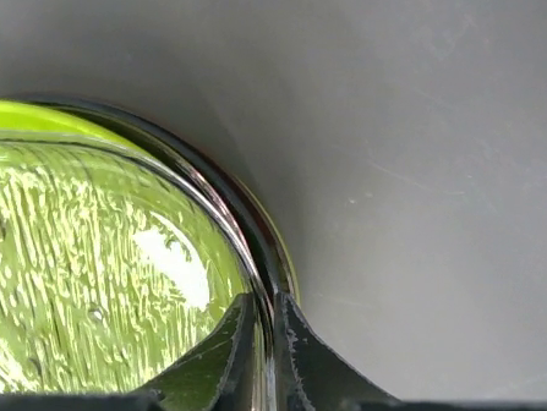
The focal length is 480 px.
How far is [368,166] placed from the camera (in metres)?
0.175

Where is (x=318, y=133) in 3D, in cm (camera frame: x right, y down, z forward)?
(1.6, -2.5, 17.4)

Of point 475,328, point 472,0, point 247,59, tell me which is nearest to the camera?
point 472,0

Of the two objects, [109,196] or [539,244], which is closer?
[109,196]

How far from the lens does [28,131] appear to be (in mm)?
143

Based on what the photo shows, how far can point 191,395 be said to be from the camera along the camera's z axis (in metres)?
0.072

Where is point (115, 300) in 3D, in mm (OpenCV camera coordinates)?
(-54, 33, 163)

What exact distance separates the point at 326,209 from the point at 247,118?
0.148 feet

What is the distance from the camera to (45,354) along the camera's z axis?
0.173 meters

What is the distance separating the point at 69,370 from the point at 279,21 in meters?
0.145

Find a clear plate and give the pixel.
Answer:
(45, 261)

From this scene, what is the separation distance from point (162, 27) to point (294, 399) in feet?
0.464

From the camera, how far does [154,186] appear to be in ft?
0.482

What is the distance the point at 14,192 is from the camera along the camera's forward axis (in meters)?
0.155

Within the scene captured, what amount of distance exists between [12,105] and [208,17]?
0.069 metres

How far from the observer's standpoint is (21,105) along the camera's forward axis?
0.139 meters

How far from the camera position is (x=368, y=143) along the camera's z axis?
0.171 meters

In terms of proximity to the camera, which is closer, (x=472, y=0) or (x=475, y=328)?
(x=472, y=0)
